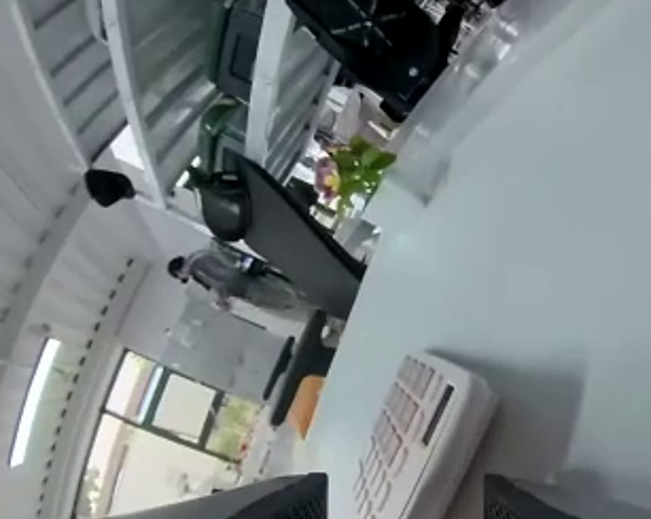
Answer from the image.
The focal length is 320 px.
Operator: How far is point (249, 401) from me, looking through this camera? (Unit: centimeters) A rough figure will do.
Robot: About 384 centimeters from the camera.
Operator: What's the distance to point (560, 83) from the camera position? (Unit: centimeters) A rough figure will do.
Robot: It's about 22 centimeters away.
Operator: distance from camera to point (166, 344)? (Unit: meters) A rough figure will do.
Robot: Roughly 3.82 meters.
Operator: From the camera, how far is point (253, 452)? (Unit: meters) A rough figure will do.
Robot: Close to 3.55 meters.
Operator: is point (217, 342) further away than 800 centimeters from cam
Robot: no
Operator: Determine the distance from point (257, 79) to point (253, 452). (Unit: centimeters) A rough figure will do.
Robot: Roughly 405 centimeters in a straight line.
